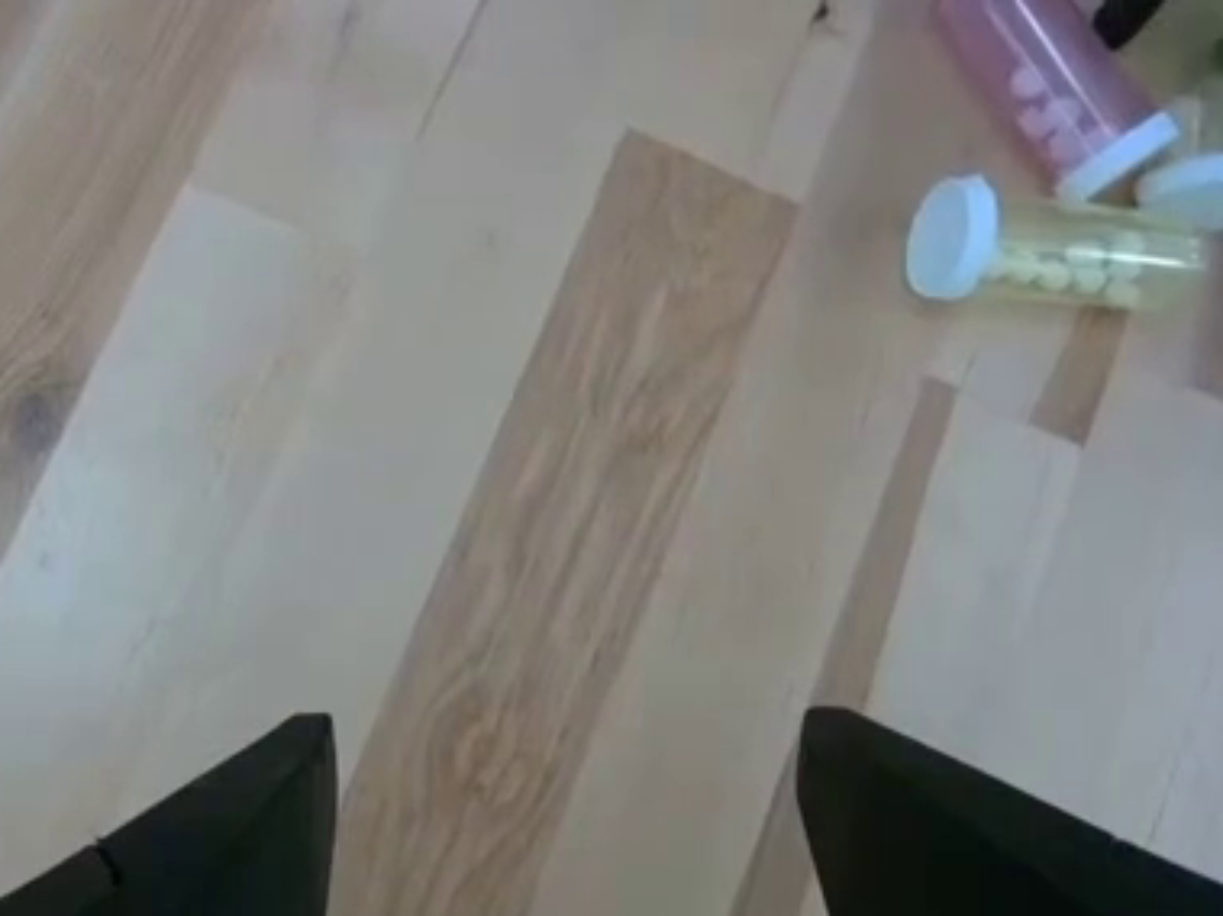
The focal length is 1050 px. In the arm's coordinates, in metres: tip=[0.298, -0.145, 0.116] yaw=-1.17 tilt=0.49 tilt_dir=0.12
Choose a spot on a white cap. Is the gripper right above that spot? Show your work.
White cap: at (953, 240)
Going straight down, the gripper lands at: (439, 729)
Offset right in the image ≈ 0.114 m
Offset up in the image ≈ 0.109 m
Image right, in the arm's axes = (cos(yaw), sin(yaw)) = (cos(-1.17), sin(-1.17)) = (0.390, -0.921)
Image up, in the arm's axes = (-sin(yaw), cos(yaw)) = (0.921, 0.390)
Move = offset right × image right + offset up × image up = 0.114 × (0.390, -0.921) + 0.109 × (0.921, 0.390) = (0.145, -0.062) m
Target = tip + move = (0.298, -0.145) + (0.145, -0.062) = (0.443, -0.207) m
Length of the move = √(0.145² + (-0.062)²) = 0.158 m
Lined up (within 0.02 m)? 0.158 ≥ 0.02, so no
